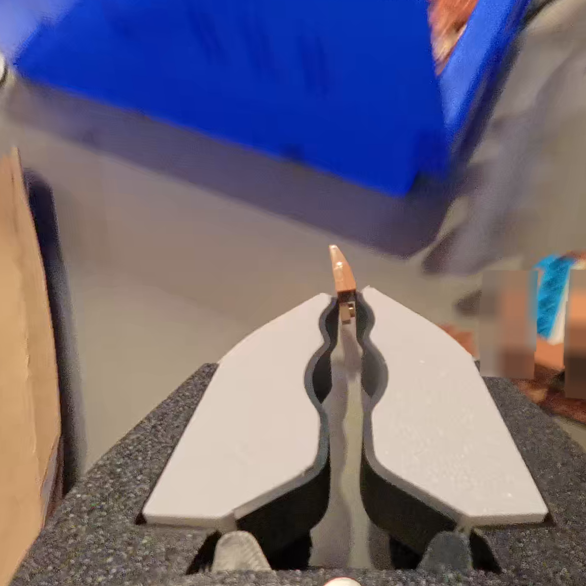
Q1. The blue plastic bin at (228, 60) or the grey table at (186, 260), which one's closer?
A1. The blue plastic bin is closest.

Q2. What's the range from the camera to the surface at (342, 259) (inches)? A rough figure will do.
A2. Roughly 5in from the viewpoint.

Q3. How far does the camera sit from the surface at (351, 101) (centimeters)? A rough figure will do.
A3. Looks like 16cm.

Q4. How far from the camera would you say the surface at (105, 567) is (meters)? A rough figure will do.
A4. Approximately 0.06m.

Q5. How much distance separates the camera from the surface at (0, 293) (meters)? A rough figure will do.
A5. It's 0.22m away.

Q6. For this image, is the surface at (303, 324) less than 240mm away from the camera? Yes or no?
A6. Yes.

